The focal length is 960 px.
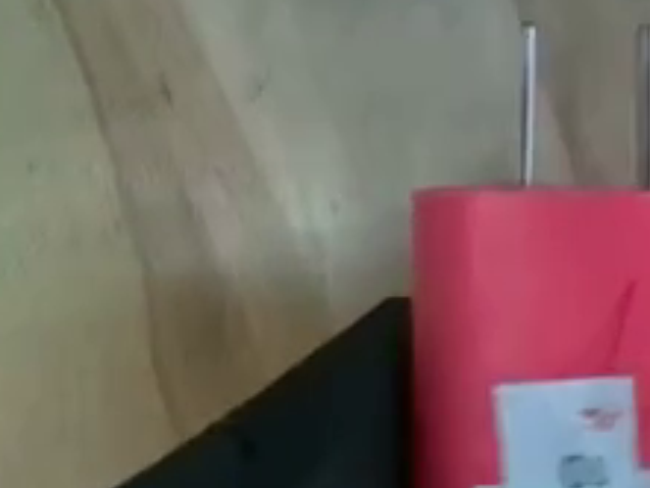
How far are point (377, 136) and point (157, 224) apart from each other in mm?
30

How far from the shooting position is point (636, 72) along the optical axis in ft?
0.367

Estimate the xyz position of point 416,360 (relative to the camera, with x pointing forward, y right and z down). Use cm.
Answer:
(9.4, 0.9, 1.1)

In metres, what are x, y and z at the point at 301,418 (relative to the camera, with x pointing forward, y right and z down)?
(0.078, -0.001, 0.014)

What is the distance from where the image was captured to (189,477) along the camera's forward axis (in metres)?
0.070

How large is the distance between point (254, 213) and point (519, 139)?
0.113 ft

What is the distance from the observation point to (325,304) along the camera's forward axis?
0.123m

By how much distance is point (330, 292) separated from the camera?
12.3cm

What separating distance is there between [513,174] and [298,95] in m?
0.029

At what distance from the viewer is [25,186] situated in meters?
0.131

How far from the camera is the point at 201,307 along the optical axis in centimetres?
12.7

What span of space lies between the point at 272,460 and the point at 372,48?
0.063 meters

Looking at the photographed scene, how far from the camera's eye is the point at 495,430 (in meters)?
0.088

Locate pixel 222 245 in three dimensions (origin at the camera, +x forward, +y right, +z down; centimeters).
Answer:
(12.6, -1.2, 0.0)

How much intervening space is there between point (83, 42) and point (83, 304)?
3.3 centimetres

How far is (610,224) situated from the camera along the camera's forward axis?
8.3 cm

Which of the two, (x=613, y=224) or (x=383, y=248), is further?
(x=383, y=248)

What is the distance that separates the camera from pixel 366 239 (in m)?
0.121
